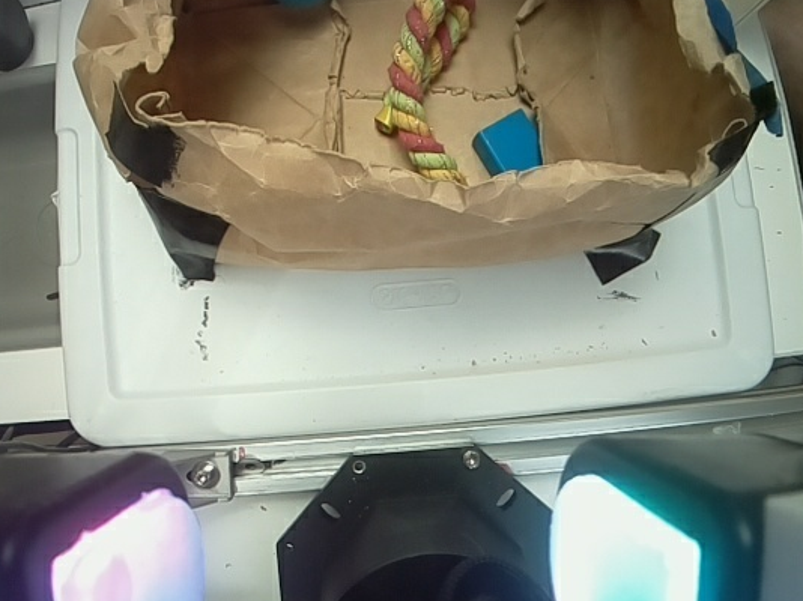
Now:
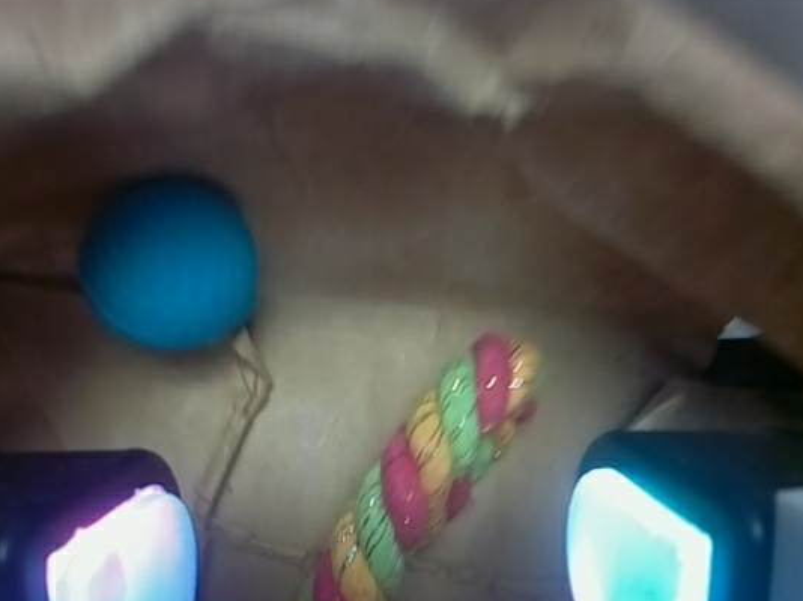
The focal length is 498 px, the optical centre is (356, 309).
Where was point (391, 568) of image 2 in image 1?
[417, 53]
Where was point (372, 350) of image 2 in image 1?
[395, 4]
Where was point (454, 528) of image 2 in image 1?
[451, 72]
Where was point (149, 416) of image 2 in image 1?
[298, 54]
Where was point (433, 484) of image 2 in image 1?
[427, 15]
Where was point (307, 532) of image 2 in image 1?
[382, 85]
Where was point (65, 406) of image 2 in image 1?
[258, 59]
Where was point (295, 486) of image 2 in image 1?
[372, 68]
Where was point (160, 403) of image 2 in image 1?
[301, 48]
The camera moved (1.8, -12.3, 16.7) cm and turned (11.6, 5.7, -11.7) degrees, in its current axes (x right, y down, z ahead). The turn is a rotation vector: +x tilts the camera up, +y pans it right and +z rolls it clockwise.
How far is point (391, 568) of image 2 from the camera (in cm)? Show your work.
Same point in image 1: (417, 53)
Lens distortion: small
With the camera's turn undone = (417, 53) rotated by (-11.6, -5.7, 11.7) degrees = (401, 182)
Shift in y = 182 − 568 = -386 px
Pixels from centre = 182 − 309 = -127 px
Depth = (focal length × move down − pixels from centre × move ahead) ÷ shift = (498 × (-12.3) − (-127) × 16.7) ÷ (-386) = (-6125.4 − (-2120.9)) ÷ (-386) = -4004.5 ÷ (-386) = 10.4 cm
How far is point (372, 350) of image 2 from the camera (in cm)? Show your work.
Same point in image 1: (395, 4)
Lens distortion: too large to triangulate
Estimated depth ≈ 14.2 cm
